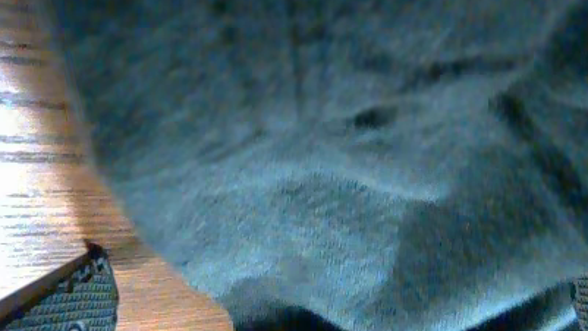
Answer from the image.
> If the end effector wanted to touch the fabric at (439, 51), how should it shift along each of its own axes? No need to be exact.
Right: 2 centimeters, up: 5 centimeters, forward: 0 centimeters
